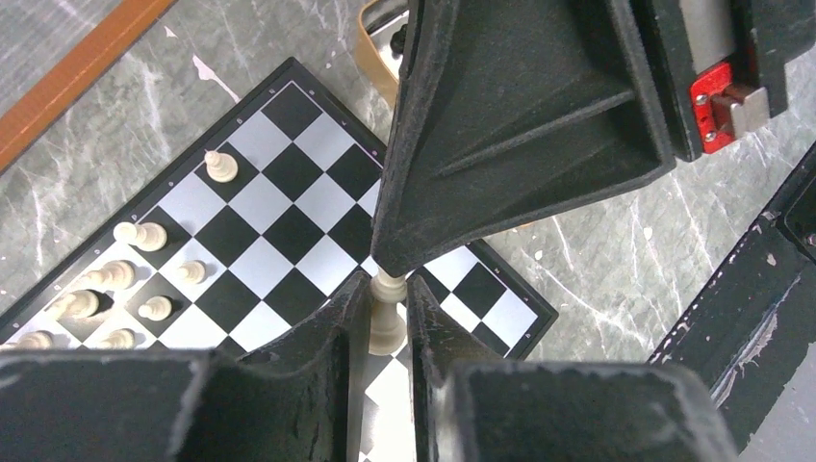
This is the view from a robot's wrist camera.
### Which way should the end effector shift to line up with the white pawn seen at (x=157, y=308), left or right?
left

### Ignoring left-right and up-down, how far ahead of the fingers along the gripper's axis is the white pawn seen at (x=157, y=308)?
1.9 inches

